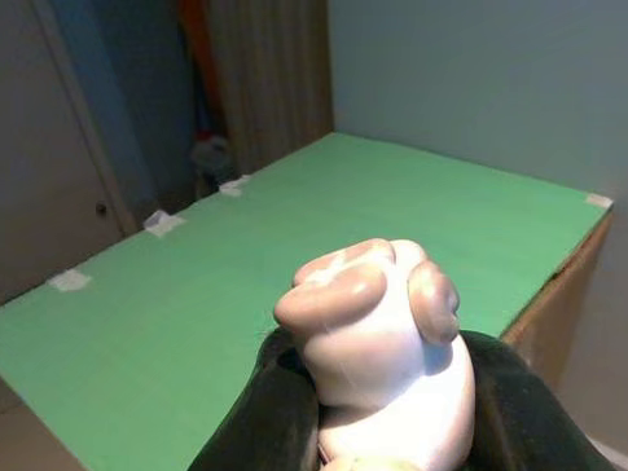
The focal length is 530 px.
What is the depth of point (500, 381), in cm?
7.2
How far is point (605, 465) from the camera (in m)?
0.062
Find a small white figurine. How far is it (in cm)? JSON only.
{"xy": [369, 309], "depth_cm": 7.0}
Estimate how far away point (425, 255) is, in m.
0.082
